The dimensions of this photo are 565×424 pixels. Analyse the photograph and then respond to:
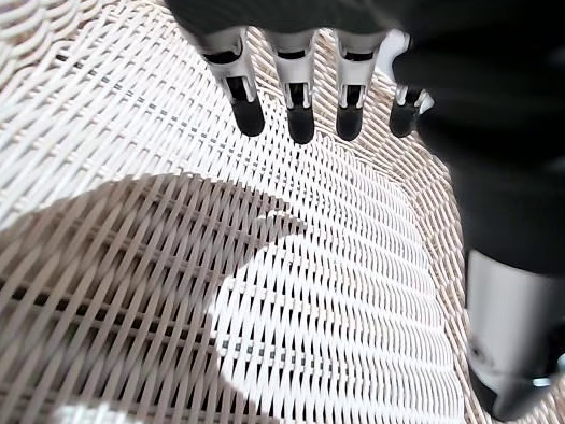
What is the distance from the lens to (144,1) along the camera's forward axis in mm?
238

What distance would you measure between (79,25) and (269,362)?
0.203 m

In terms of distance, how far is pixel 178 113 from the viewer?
20.9cm

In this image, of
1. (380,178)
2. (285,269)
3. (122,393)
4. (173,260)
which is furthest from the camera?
(380,178)

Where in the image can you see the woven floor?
(311,305)

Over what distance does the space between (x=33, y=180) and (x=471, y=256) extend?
0.503 ft

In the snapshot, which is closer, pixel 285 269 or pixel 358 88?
pixel 358 88

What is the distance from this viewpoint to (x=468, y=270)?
0.220 feet

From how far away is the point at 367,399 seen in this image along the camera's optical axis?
7.21 inches

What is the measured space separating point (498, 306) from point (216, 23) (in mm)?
85

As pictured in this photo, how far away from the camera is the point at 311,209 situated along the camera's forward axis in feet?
0.779

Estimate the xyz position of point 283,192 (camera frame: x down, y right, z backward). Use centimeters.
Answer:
(-1.3, 0.1, -23.1)

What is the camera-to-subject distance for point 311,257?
0.213 metres

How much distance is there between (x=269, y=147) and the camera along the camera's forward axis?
246 mm

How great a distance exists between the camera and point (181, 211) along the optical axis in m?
0.176

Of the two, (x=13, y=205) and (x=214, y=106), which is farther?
(x=214, y=106)

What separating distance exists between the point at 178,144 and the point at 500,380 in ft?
0.598

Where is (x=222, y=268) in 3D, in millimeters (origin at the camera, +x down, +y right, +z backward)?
(29, -31, -174)
